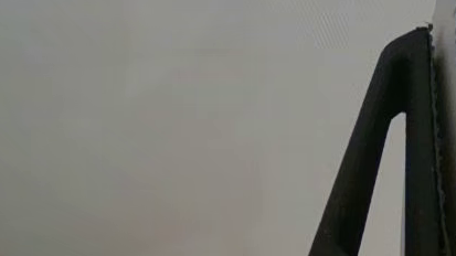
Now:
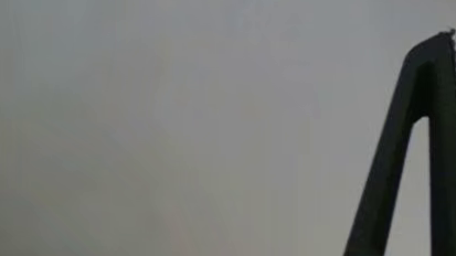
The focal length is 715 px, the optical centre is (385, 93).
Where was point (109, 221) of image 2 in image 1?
out of view
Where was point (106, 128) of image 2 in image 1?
[59, 167]
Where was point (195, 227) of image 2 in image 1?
out of view
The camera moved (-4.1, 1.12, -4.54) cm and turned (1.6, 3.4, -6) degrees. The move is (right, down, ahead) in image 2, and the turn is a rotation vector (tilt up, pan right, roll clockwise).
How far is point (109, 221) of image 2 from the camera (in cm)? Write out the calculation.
Match in image 1: out of view, so can't triangulate
Depth by eye ~ 52.7 cm
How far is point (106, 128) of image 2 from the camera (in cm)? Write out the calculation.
Match in image 1: (59, 167)
Lens distortion: small
With the camera's turn undone = (59, 167) rotated by (-1.6, -3.4, 6) degrees = (-2, 152)
Parallax in x = -2 - 106 = -108 px
Pixels from centre = -2 - 385 = -387 px
Depth = (focal length * move right - pixels from centre * move ahead) / parallax = (715 * (-4.1) - (-387) * (-4.54)) / (-108) = (-2931.5 - 1756.98) / (-108) = -4688.48 / (-108) = 43.4 cm
